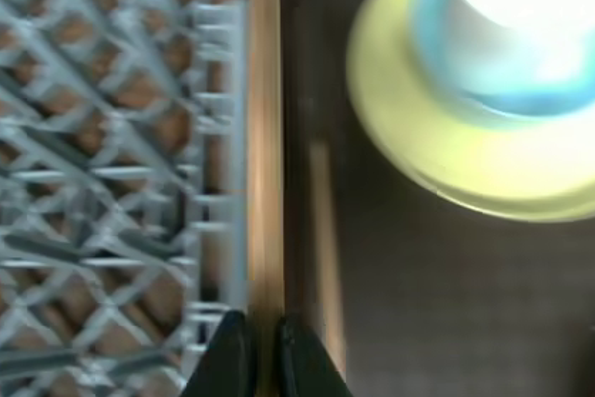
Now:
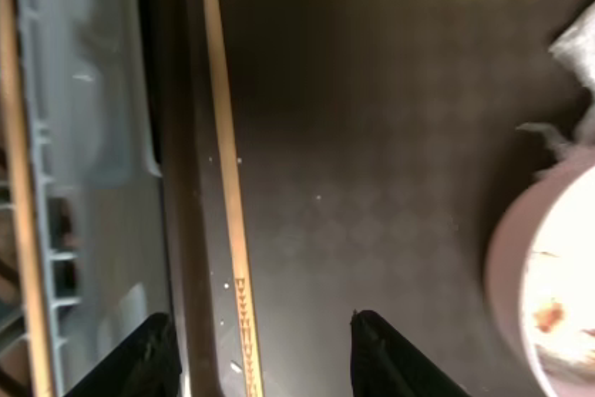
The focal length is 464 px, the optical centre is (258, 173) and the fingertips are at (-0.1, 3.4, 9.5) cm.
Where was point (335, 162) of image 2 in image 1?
[425, 357]
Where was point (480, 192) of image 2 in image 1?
[565, 390]
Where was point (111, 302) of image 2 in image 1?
out of view
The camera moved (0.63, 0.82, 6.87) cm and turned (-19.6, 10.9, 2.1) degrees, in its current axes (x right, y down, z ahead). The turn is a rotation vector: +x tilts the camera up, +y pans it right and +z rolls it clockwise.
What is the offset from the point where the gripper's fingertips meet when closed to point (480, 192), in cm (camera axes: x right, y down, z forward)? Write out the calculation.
Match in image 1: (565, 390)
Lens distortion: small
With the camera's turn undone = (565, 390) rotated by (19.6, -10.9, -2.1) degrees = (436, 198)
Shift in x = 436 - 480 = -44 px
Pixels from centre = 436 - 258 = 178 px
Depth = (focal length × move right - pixels from centre × move ahead) / shift = (464 × 0.63 - 178 × 6.87) / (-44) = (292.32 - 1222.86) / (-44) = -930.54 / (-44) = 21.1 cm
Right of the camera = (x - centre x) × depth / focal length = (480 - 258) × 21.1 / 464 = 10.1 cm
Down from the camera = (y - centre y) × depth / focal length = (192 - 173) × 21.1 / 464 = 0.9 cm
From the fingertips = (right, down, depth) - fingertips = (10.1, 0.9, 21.1) - (-0.1, 3.4, 9.5) = (10.2, -2.5, 11.6) cm
Between the fingers? no
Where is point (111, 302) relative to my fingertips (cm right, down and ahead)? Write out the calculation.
Match in image 1: out of view, so can't triangulate
Depth ≈ 13.9 cm
Right of the camera = (x - centre x) × depth / focal length = (111 - 258) × 13.9 / 464 = -4.4 cm
Down from the camera = (y - centre y) × depth / focal length = (302 - 173) × 13.9 / 464 = 3.9 cm
From the fingertips = (right, down, depth) - fingertips = (-4.4, 3.9, 13.9) - (-0.1, 3.4, 9.5) = (-4.3, 0.5, 4.4) cm
Between the fingers? no
